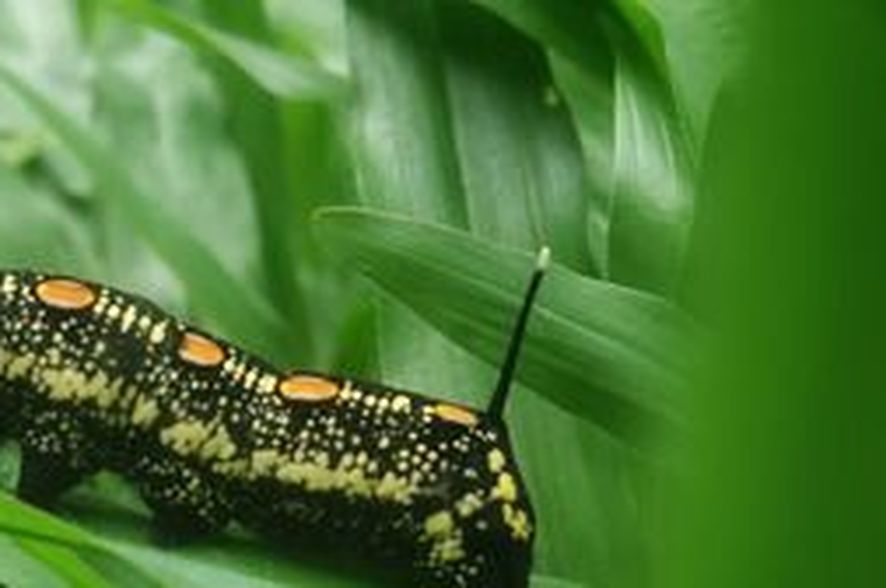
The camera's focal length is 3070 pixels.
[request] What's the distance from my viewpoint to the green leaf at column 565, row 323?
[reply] 7.9 inches
